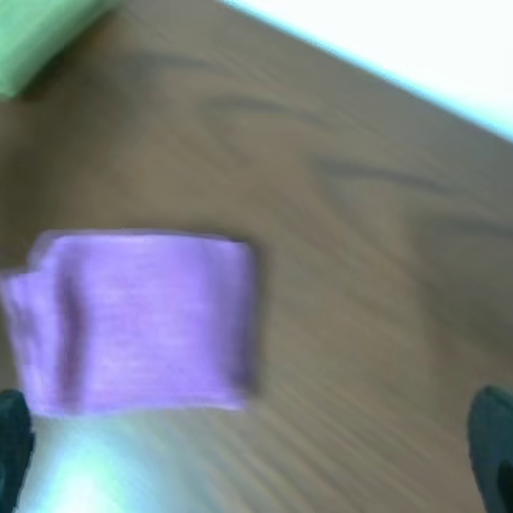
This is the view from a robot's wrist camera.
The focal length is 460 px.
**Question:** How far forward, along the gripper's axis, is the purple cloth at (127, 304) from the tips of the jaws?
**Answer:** 19.7 cm

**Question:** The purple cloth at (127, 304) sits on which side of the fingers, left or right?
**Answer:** left

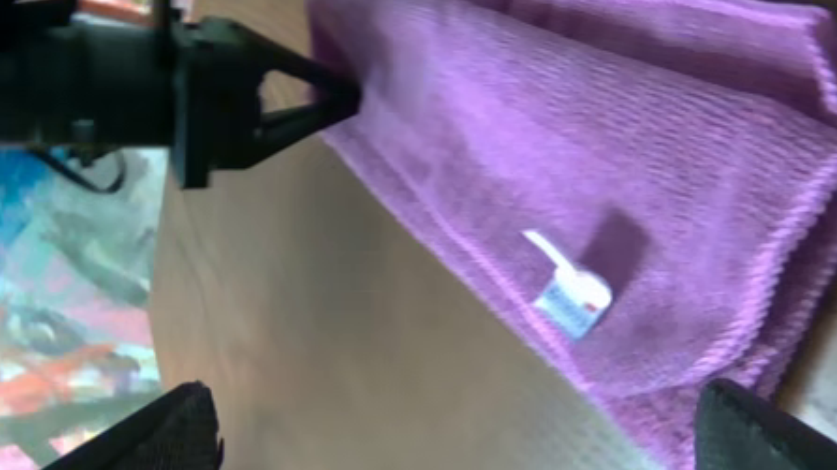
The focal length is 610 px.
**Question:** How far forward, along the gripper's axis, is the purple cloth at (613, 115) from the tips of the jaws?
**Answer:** 8.8 cm

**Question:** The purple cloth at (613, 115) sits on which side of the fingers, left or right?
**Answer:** right

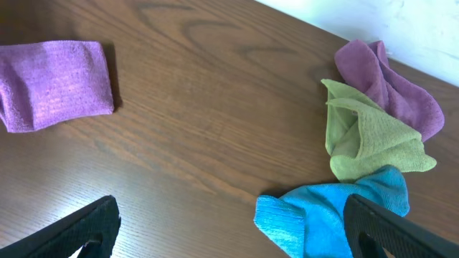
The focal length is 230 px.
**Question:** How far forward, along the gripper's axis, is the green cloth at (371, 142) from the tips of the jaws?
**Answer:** 21.3 cm

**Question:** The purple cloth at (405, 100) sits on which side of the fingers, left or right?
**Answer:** right

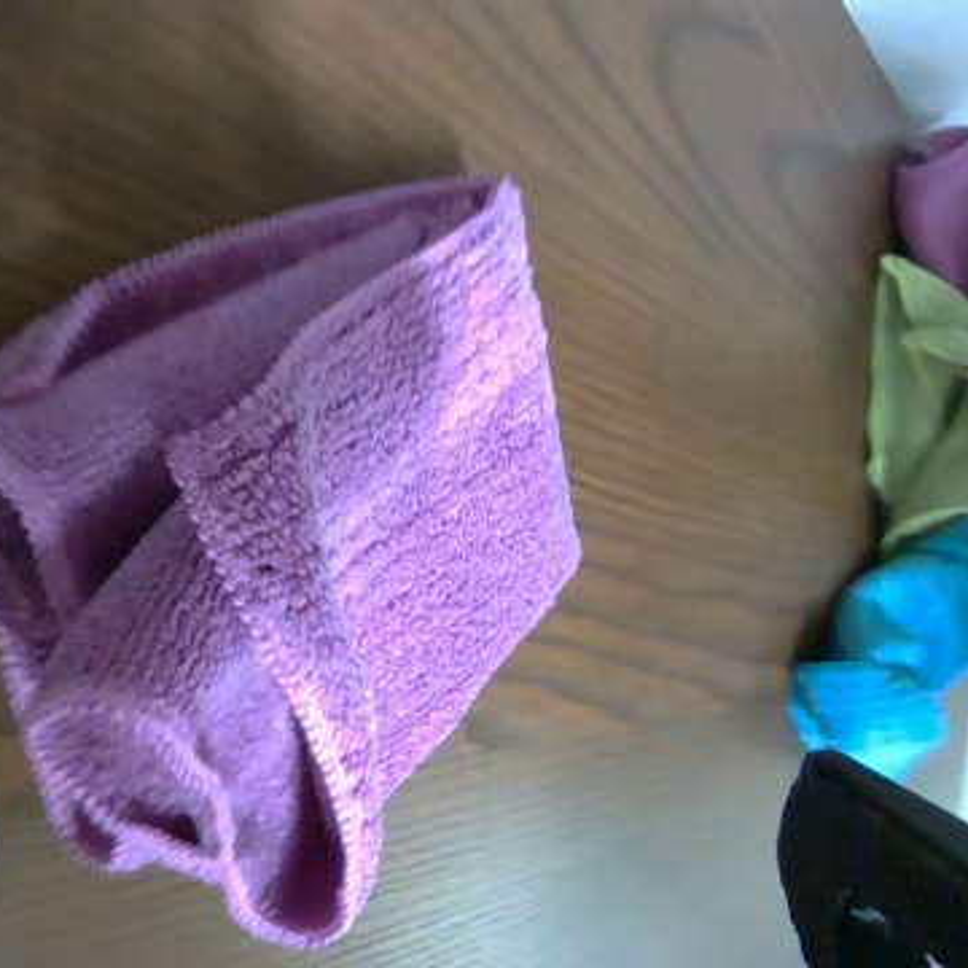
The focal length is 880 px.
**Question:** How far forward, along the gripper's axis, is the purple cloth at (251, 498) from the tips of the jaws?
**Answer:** 4.4 cm

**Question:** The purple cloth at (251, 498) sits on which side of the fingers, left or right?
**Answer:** left

